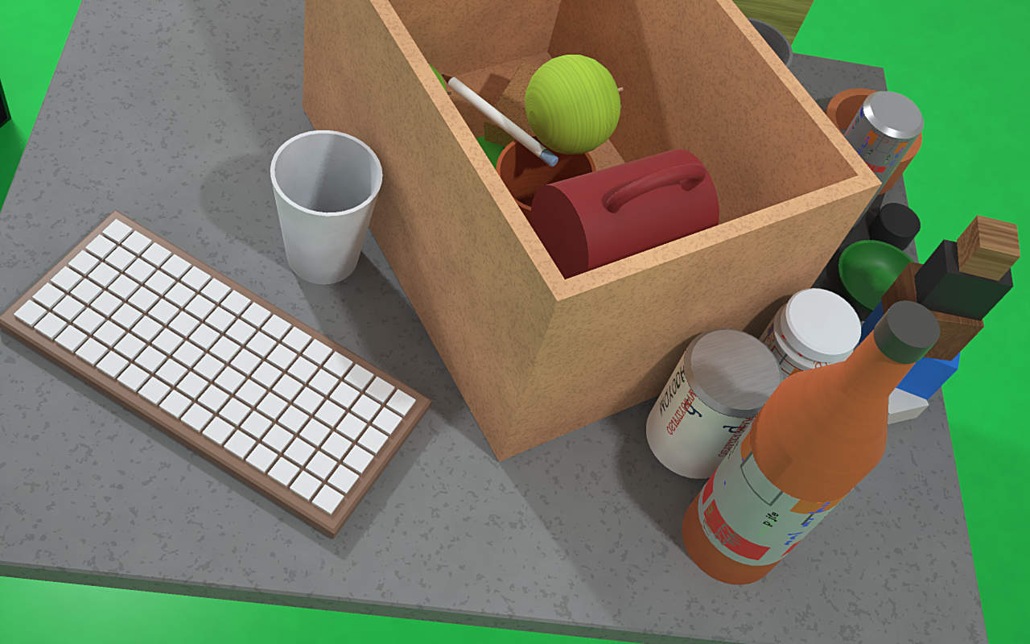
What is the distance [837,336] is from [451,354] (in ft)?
0.945

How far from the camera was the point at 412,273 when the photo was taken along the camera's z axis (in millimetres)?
893

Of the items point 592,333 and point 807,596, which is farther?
point 807,596

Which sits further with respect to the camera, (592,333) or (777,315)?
(777,315)

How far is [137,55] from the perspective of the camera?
101.6 cm

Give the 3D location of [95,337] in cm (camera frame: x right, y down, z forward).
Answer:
(-31.1, 1.2, 84.1)

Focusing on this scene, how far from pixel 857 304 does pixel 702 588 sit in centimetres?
31.8

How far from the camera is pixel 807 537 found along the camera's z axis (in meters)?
0.870

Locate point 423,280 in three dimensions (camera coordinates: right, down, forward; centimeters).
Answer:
(-7.1, -3.2, 87.5)

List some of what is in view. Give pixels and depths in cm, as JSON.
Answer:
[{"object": "cup", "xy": [324, 187], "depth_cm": 90.9}, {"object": "pen", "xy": [501, 121], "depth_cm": 86.7}]

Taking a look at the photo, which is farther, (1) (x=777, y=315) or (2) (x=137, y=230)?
(2) (x=137, y=230)

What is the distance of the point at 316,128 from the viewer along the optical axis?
0.996 meters

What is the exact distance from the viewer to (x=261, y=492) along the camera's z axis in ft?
2.652

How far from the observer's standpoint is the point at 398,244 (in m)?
0.900

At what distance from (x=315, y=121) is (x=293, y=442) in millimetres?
315

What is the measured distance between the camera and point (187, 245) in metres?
0.916

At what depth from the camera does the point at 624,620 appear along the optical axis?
2.653 feet

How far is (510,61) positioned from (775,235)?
0.419 m
